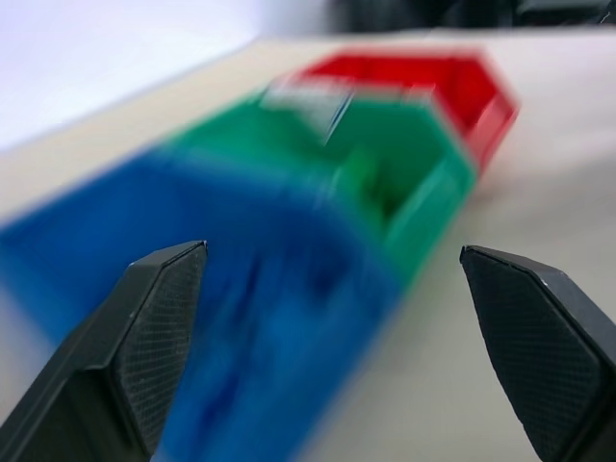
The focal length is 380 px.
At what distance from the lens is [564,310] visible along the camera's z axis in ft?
0.213

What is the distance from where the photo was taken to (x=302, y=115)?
0.978 ft

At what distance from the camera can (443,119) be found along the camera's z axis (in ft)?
0.847

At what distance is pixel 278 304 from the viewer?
200 mm

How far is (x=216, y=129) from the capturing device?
0.292 m

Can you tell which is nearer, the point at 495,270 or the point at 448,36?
the point at 495,270

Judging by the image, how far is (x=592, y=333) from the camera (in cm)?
6.0

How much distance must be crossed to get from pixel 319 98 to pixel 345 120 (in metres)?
0.027

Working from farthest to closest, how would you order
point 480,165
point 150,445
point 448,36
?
point 448,36
point 480,165
point 150,445

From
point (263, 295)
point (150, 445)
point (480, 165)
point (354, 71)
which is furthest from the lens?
point (354, 71)

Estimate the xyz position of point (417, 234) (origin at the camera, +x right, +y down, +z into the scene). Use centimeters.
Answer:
(5.8, 0.1, 20.4)

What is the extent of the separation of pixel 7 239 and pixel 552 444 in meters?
0.241

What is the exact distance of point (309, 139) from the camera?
0.306 meters

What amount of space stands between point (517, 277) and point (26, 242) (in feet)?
0.749

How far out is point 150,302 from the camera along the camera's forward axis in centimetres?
6.7

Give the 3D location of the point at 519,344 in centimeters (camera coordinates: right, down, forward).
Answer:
(4.2, 2.2, 7.5)

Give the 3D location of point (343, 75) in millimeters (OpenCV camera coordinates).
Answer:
(37, -169, 405)

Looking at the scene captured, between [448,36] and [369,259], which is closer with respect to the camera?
[369,259]

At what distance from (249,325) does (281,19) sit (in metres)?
0.821

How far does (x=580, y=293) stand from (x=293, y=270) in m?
0.147

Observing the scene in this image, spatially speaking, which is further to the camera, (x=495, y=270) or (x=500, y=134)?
(x=500, y=134)

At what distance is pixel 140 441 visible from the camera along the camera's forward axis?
2.52 inches

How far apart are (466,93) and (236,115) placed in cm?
21.1
